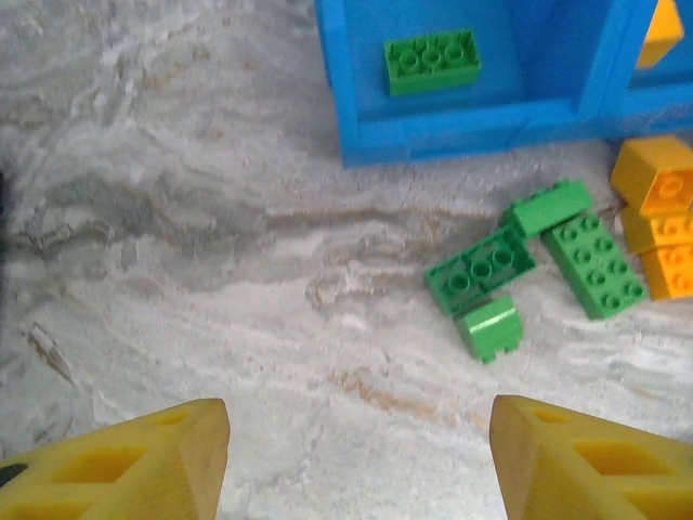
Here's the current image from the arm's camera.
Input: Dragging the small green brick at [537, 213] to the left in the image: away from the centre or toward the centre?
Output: toward the centre
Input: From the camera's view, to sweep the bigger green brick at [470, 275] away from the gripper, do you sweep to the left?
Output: no
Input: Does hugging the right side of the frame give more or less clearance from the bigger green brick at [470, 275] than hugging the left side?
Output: less
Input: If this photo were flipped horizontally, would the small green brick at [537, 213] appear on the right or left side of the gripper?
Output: left
